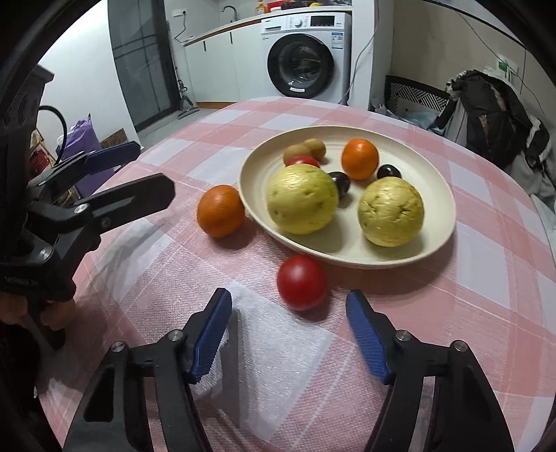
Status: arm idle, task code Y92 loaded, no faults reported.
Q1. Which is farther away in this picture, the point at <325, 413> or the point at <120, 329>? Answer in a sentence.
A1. The point at <120, 329> is more distant.

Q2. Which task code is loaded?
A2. The loaded task code is Y92.

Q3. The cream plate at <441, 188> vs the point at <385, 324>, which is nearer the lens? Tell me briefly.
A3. Looks like the point at <385, 324>.

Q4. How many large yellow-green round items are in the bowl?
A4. Two

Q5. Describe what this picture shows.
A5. A dark gripper reaches over a table with a checked cloth, where small round fruits or vegetables lie in and beside a shallow bowl, with a washing machine in the background.

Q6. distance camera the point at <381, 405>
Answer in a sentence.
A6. The depth is 8.5cm.

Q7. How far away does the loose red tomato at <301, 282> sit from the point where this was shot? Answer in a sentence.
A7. Its depth is about 11.3cm.

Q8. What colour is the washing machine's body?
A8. The washing machine's body is white.

